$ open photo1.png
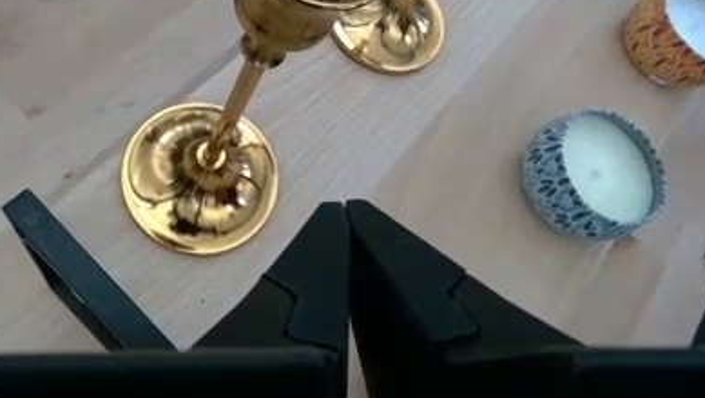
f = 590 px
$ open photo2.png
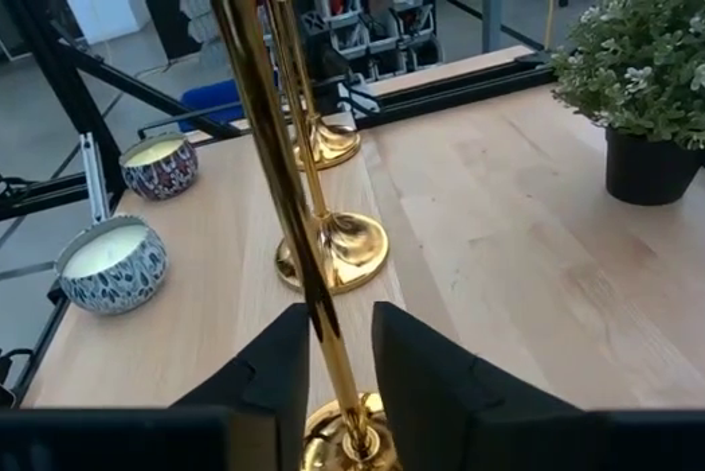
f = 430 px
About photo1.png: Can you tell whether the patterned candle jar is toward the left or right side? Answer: Right.
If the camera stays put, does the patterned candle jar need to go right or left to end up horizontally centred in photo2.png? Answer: Right.
